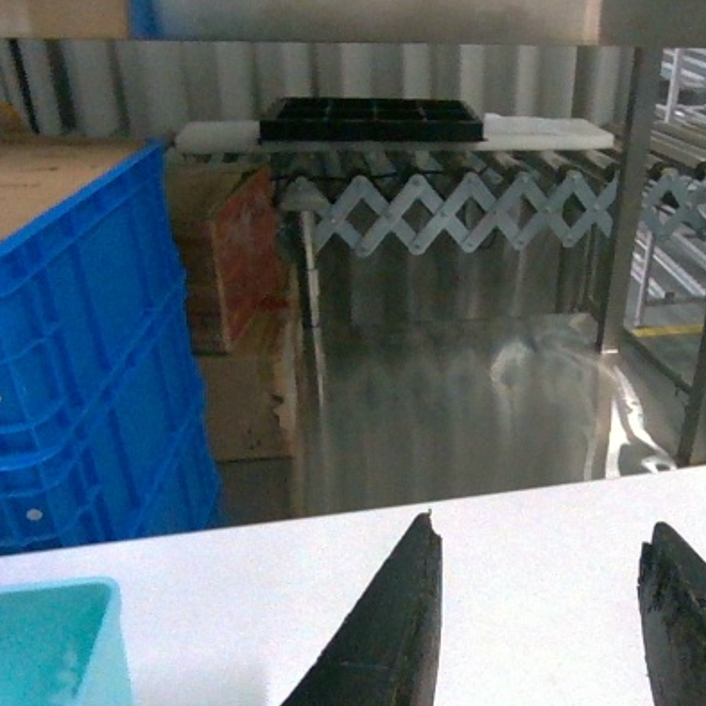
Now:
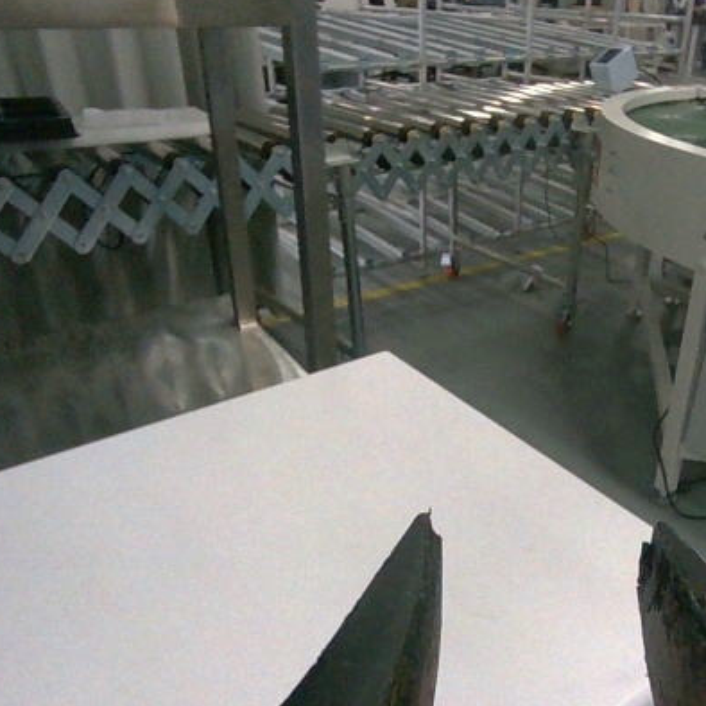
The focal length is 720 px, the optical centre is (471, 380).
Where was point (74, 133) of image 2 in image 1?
[481, 138]
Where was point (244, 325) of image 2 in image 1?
[606, 350]
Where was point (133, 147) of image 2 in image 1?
[528, 155]
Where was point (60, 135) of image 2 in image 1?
[469, 138]
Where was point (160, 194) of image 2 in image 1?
[547, 204]
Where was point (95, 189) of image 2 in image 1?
[492, 193]
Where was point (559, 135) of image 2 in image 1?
out of view
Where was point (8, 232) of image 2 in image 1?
[412, 224]
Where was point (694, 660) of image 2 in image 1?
on the gripper
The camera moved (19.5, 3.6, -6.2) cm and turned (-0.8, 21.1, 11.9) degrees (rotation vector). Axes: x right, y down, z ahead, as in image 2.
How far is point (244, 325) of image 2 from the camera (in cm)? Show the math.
Match in image 1: (606, 350)
Lens distortion: small
Without the rotation = (606, 350) rotated by (0.8, -21.1, -11.9) degrees = (329, 340)
Disparity in x = 329 - 244 = 85 px
Pixels from centre = 329 - 471 = -142 px
Depth = (focal length * move right - pixels from centre * move ahead) / disparity = (720 * 19.5 - (-142) * (-6.2)) / 85 = (14040 - 880.4) / 85 = 13159.6 / 85 = 154.8 cm
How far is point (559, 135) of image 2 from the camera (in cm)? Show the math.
Match in image 1: out of view, so can't triangulate
Depth by eye: about 228.7 cm
